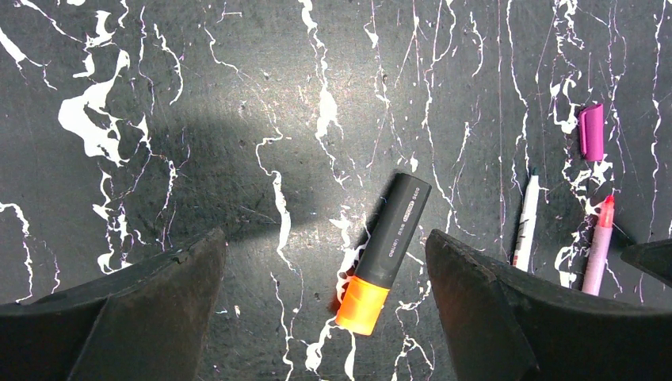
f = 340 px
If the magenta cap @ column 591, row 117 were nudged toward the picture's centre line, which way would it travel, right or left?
Left
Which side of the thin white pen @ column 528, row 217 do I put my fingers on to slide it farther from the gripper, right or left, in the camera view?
Left
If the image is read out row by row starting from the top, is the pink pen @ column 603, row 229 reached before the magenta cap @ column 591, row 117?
No
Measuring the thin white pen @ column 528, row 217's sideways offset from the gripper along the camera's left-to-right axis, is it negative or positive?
Positive
